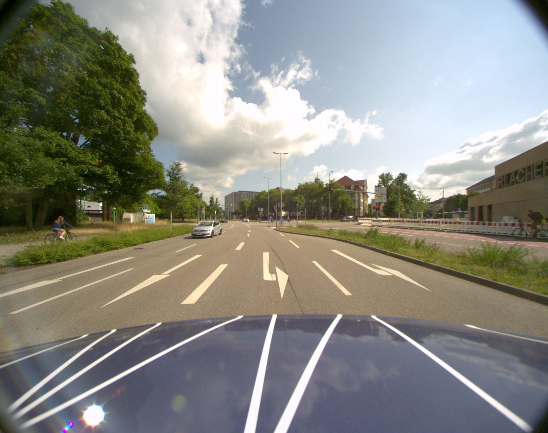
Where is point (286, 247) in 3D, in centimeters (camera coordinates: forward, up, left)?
(1074, -158, -64)

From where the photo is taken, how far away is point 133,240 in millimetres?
11217

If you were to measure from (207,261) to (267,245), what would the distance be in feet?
14.0

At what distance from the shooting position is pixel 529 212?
17981 millimetres

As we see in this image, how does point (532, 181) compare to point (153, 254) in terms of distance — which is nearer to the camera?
point (153, 254)

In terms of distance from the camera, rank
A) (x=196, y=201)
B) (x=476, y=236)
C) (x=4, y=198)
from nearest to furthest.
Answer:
(x=4, y=198) < (x=476, y=236) < (x=196, y=201)

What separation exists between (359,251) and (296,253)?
9.50 feet

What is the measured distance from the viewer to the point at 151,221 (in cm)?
3096

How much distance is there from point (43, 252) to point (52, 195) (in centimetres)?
1185

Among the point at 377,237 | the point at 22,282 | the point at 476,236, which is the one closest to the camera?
the point at 22,282

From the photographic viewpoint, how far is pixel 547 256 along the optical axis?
781 cm

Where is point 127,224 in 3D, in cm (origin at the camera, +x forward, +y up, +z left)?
(2427, -78, 1860)

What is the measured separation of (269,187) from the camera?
53044 mm

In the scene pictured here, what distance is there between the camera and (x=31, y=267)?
21.9 feet

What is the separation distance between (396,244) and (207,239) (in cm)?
1335

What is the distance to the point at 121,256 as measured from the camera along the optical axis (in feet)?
30.9

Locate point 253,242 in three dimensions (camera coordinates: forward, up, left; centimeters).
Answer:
(1298, -162, 147)

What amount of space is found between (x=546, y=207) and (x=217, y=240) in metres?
27.1

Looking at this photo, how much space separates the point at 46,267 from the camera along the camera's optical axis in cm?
696

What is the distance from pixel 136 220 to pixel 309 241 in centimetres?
2924

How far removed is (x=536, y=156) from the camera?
56.2ft

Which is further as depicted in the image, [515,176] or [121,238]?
[515,176]

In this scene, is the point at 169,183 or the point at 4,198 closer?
the point at 4,198
